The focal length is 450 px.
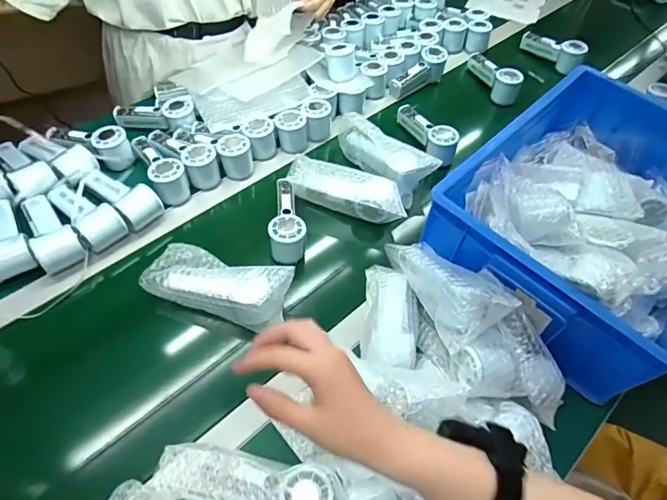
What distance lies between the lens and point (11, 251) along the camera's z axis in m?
0.626

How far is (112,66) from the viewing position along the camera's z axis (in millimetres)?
900

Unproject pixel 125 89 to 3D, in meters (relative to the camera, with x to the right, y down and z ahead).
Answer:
(-0.425, -0.328, 0.908)

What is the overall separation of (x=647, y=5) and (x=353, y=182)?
1218mm

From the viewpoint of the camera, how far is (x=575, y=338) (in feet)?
1.832

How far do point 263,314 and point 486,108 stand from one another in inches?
28.99

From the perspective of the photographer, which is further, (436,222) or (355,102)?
(355,102)

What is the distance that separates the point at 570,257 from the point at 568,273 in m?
0.025

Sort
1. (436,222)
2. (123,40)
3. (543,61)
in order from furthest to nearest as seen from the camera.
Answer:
1. (543,61)
2. (123,40)
3. (436,222)

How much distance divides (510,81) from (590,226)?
49.8 centimetres

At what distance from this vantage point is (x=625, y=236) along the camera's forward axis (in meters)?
0.553

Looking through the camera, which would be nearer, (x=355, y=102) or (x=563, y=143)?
(x=563, y=143)

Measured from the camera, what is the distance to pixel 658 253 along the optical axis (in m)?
0.617

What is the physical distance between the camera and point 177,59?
2.879 feet

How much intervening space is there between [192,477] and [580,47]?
112.8 centimetres

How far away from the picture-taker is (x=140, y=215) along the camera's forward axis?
697mm

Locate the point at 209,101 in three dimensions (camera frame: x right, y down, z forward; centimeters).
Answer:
(-22.9, -27.5, 82.5)

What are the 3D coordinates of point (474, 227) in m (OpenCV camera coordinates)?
(0.180, -0.029, 0.569)

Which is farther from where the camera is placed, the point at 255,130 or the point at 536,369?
the point at 255,130

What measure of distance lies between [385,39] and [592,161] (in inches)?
21.50

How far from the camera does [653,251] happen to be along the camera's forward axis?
0.626 meters

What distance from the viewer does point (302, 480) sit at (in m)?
0.479

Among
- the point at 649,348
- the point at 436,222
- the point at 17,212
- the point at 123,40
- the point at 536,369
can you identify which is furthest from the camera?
the point at 123,40
